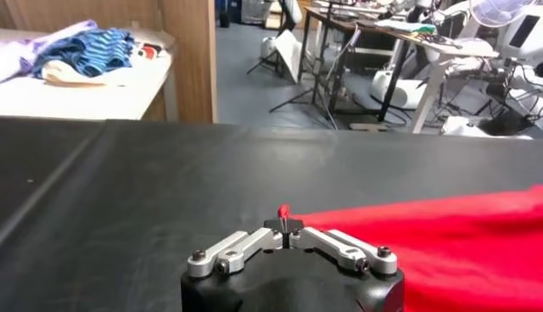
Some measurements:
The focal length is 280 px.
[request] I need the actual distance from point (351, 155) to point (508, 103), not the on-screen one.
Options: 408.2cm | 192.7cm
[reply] 192.7cm
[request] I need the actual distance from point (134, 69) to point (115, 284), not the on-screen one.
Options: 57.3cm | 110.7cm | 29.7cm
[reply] 57.3cm
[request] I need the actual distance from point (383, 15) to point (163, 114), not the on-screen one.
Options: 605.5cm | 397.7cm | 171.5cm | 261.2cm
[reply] 261.2cm
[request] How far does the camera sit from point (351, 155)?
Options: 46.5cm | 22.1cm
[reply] 46.5cm
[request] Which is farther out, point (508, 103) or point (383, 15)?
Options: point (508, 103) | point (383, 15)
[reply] point (383, 15)
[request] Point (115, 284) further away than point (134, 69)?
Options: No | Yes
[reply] No
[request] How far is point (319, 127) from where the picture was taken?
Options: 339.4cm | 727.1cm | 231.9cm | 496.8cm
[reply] 231.9cm
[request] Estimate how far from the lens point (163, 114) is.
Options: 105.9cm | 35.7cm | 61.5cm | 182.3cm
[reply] 105.9cm
